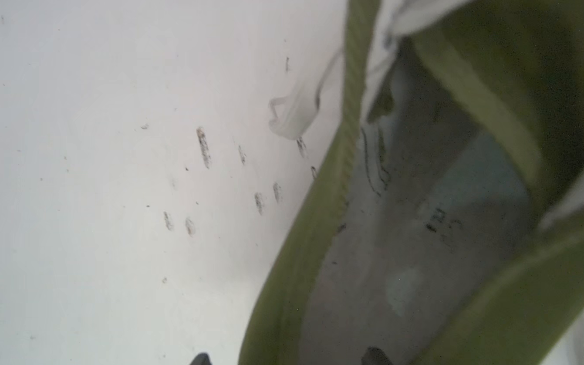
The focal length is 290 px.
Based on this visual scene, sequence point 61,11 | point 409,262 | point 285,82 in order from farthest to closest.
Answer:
point 61,11, point 285,82, point 409,262

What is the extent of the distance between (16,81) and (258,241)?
18.5 cm

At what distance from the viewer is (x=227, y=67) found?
0.158 metres

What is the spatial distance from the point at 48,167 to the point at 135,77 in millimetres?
73

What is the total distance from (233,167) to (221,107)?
1.26 inches

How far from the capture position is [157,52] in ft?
0.537

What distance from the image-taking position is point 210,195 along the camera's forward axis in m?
0.148

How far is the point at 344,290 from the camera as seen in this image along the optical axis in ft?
0.441

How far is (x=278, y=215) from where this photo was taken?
144mm

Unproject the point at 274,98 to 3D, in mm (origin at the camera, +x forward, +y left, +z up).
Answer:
(153, 10, 40)

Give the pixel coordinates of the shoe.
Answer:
(508, 312)

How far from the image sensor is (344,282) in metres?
0.135

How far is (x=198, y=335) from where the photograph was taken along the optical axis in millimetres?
138

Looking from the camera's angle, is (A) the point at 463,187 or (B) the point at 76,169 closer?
(A) the point at 463,187

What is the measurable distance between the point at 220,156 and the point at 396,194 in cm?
8.7

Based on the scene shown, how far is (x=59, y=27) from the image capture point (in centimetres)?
17.4

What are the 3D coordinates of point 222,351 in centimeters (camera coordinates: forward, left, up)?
(13.7, 3.5, -7.7)
